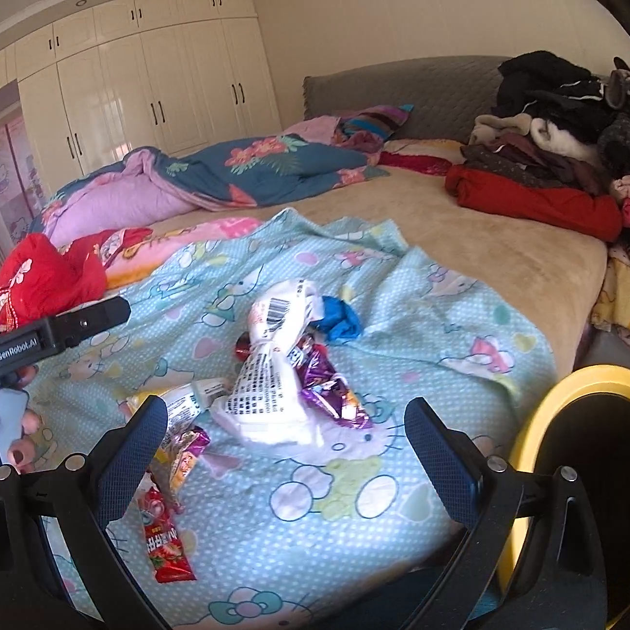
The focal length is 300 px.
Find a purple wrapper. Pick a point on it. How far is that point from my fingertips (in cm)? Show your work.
Where the fingertips would meet: pixel (288, 400), depth ≈ 12.9 cm
Purple wrapper: pixel (324, 388), depth ≈ 23.2 cm
Forward = object depth - fingertip depth = 23.2 - 12.9 = 10.3 cm
Right of the fingertips ≈ 3.0 cm
Down from the fingertips ≈ 1.9 cm
Total distance = sqrt(forward^2 + right^2 + down^2) = sqrt(10.3^2 + 3.0^2 + 1.9^2) = 10.9 cm
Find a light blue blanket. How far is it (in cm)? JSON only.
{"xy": [284, 541], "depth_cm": 16.1}
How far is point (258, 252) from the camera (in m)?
0.463
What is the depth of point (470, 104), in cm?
91.7
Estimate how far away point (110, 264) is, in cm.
55.7
